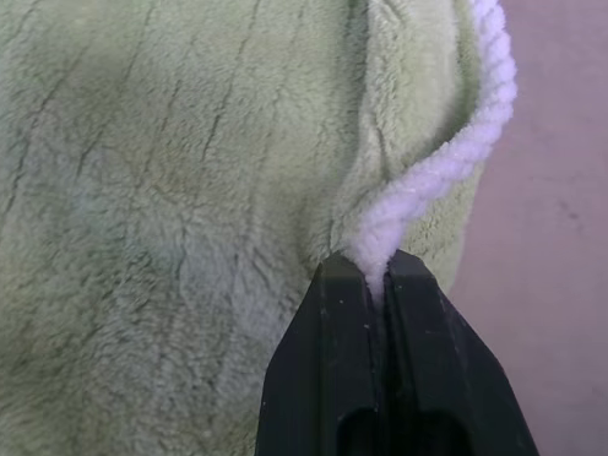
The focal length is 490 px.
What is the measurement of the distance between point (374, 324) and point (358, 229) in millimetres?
20

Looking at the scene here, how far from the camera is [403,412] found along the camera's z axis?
61 millimetres

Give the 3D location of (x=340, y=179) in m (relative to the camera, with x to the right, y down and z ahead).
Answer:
(0.008, -0.010, 0.101)

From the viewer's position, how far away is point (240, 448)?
0.082 m

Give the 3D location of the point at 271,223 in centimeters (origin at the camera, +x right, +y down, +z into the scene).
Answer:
(-0.6, -0.1, 9.8)

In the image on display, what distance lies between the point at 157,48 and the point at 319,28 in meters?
0.039

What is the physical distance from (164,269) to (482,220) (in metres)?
0.069

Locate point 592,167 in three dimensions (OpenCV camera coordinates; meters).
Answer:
(0.074, -0.016, 0.121)

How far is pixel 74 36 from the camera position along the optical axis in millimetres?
109

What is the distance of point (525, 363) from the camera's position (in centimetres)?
10.1

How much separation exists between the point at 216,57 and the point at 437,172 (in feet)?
0.186

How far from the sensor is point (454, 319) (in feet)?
0.234

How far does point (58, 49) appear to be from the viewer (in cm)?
10.7

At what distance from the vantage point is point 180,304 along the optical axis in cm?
9.1

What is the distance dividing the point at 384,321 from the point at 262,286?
2.7 cm

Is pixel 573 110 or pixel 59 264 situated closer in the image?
pixel 59 264

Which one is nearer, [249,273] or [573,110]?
[249,273]

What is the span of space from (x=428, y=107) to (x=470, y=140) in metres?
0.012

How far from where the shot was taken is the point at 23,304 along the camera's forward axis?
0.290 feet

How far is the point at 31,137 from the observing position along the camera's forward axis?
99 millimetres
